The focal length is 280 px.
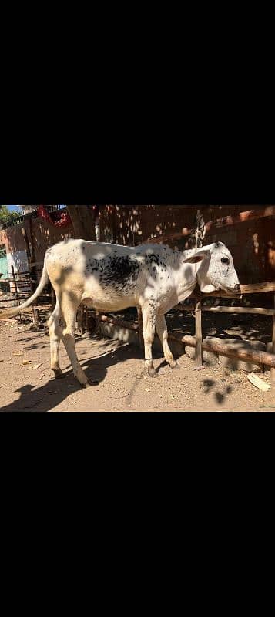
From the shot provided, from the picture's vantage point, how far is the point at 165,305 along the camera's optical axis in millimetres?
4344

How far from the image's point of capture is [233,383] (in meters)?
3.70

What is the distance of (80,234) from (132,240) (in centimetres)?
333

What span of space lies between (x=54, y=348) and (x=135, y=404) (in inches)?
63.8

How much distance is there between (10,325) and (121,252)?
6.26 m

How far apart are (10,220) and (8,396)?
58.7ft

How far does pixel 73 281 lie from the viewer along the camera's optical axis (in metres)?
3.84

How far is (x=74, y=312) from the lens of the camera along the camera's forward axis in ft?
13.1

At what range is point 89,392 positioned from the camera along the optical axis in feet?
12.8

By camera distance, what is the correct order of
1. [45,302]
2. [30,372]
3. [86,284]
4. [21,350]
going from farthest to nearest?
[45,302] → [21,350] → [30,372] → [86,284]

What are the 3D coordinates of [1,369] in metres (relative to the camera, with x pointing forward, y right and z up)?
(4.93, -2.38, -1.07)

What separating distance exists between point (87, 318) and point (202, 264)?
11.5 feet

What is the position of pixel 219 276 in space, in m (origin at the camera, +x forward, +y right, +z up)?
(4.03, 1.16, 0.46)

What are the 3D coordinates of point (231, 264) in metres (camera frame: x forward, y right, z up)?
(4.00, 1.33, 0.62)

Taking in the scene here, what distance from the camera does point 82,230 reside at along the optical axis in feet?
20.3

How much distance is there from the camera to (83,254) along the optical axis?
12.6 feet

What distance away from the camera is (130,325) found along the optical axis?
217 inches

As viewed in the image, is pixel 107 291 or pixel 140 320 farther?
pixel 140 320

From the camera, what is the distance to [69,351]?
160 inches

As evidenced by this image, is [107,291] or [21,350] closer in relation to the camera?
[107,291]

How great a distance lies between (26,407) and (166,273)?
8.58 ft

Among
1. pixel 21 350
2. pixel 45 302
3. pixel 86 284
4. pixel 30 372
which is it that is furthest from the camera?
pixel 45 302

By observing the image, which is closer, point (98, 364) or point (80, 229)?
point (98, 364)
